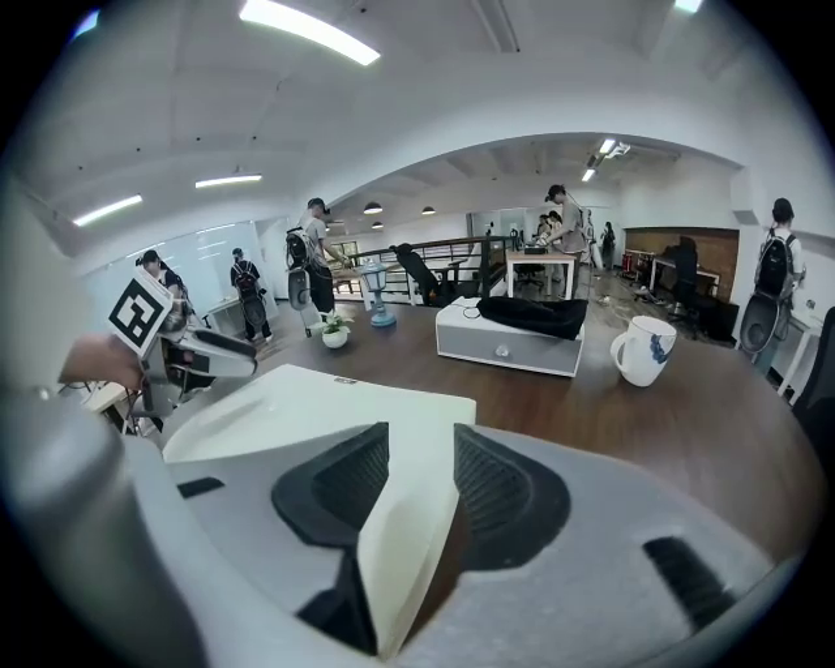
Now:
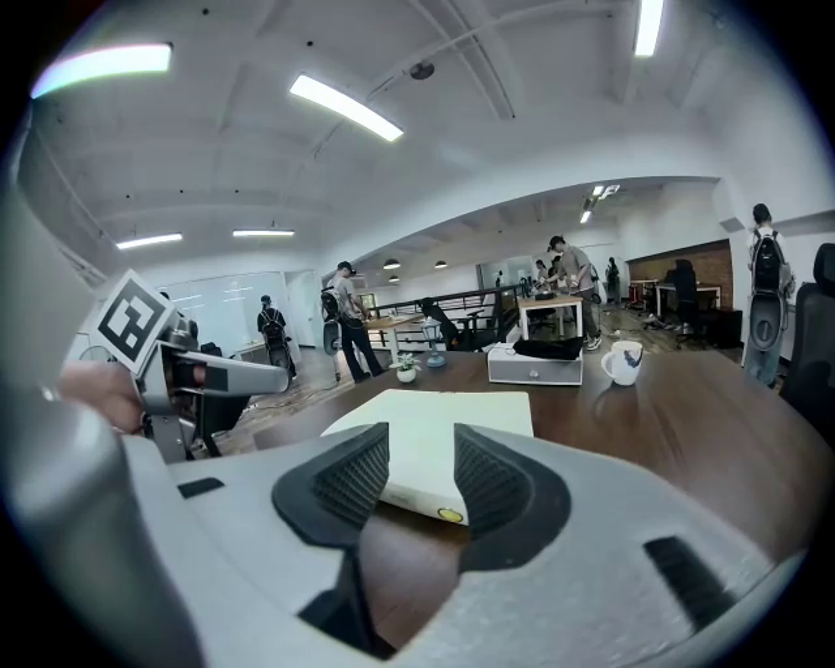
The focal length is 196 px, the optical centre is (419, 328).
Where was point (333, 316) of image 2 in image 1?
[300, 263]
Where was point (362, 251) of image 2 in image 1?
[337, 192]
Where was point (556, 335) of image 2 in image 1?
[542, 295]
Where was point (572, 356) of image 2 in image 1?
[566, 332]
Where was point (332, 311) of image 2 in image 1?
[298, 257]
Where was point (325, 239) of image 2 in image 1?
[299, 182]
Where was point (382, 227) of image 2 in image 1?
[360, 166]
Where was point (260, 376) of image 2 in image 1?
moved
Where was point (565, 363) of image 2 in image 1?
[554, 341]
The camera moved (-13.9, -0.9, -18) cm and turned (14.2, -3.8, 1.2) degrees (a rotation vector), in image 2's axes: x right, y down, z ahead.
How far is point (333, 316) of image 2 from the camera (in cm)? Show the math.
In image 1: (300, 263)
Lens distortion: too large to triangulate
Estimated depth ≈ 225.6 cm
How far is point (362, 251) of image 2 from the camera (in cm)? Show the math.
In image 1: (337, 192)
Lens distortion: too large to triangulate
Estimated depth ≈ 387.3 cm
